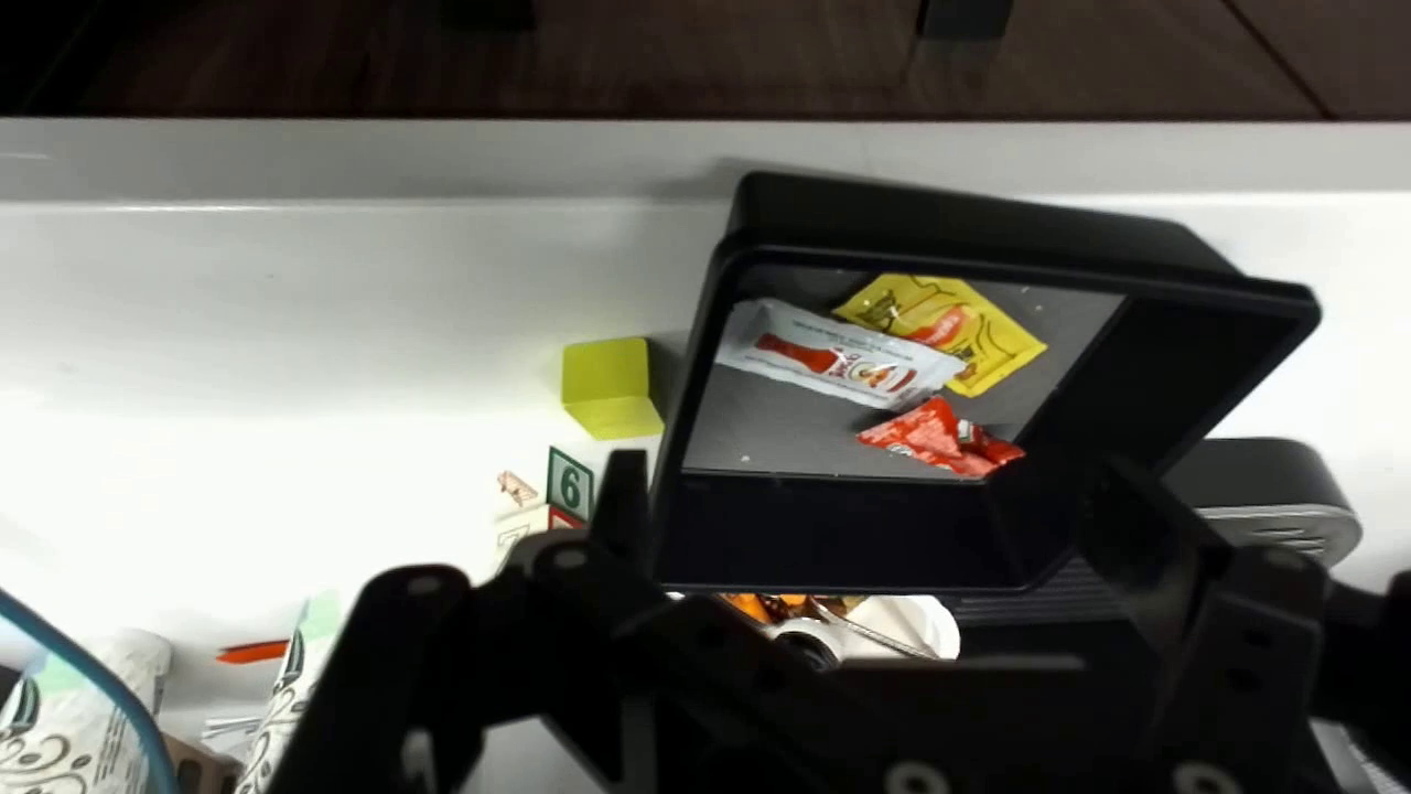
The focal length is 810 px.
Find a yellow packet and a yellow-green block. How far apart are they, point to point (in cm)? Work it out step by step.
Yellow packet: at (992, 341), depth ≈ 26.4 cm
Yellow-green block: at (607, 381), depth ≈ 28.1 cm
Gap across the image ≈ 12.8 cm
Depth gap = 28.1 − 26.4 = 1.7 cm
Distance = √(gap across the image² + depth gap²) = √(12.8² + 1.7²) = 12.9 cm
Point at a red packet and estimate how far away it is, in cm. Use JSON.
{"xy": [932, 433], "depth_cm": 29.6}
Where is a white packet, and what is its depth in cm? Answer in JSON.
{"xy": [821, 354], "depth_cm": 25.5}
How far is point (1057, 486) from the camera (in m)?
0.309
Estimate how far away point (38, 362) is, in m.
0.271
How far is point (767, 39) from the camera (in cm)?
31.9
